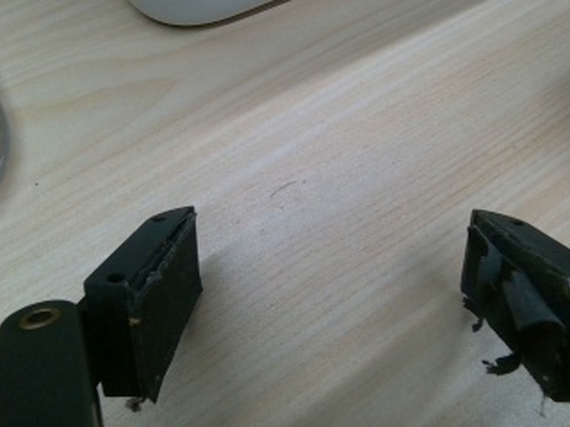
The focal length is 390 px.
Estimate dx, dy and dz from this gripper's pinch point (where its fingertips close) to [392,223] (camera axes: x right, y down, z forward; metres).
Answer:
(0.019, -0.005, 0.002)

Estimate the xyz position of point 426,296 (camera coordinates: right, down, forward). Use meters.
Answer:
(0.039, 0.023, 0.105)

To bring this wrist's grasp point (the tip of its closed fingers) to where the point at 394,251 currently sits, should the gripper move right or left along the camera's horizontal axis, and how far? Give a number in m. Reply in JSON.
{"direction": "right", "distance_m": 0.018}

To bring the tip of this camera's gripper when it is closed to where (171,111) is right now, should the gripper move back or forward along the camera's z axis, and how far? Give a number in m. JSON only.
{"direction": "forward", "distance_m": 0.021}

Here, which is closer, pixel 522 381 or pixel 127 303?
pixel 127 303

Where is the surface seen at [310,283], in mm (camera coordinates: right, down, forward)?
(7, 19, 106)

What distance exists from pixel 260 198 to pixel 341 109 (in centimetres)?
4.5

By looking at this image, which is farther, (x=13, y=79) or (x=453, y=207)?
(x=13, y=79)

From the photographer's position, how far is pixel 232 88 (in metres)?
0.14

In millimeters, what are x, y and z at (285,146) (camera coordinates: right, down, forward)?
(0, -22, 127)

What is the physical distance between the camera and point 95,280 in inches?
2.43

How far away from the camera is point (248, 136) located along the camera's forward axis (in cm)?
12.9

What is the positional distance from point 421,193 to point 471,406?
6.0 cm

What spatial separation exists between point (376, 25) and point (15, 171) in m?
0.14

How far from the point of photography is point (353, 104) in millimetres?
136

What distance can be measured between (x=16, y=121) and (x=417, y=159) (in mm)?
134

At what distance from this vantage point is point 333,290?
4.15 inches

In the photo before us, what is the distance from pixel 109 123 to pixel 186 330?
0.249 feet

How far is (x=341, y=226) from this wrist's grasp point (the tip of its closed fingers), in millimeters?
5

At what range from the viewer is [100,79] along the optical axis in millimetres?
141

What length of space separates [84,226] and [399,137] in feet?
0.34

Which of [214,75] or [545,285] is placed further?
[214,75]

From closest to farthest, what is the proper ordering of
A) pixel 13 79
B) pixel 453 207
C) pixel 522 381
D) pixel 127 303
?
pixel 127 303 < pixel 522 381 < pixel 453 207 < pixel 13 79

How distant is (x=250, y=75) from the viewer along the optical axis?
0.14m

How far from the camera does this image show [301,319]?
10.2cm

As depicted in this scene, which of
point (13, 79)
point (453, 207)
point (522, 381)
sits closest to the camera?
point (522, 381)

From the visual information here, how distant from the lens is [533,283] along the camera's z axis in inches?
2.71
